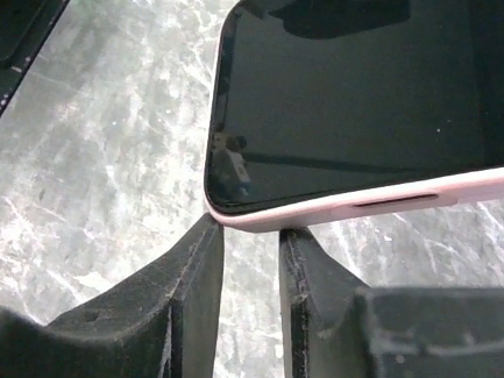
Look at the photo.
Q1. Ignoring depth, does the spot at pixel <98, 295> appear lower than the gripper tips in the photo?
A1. yes

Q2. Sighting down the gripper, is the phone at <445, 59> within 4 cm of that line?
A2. no

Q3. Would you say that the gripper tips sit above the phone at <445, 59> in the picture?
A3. no

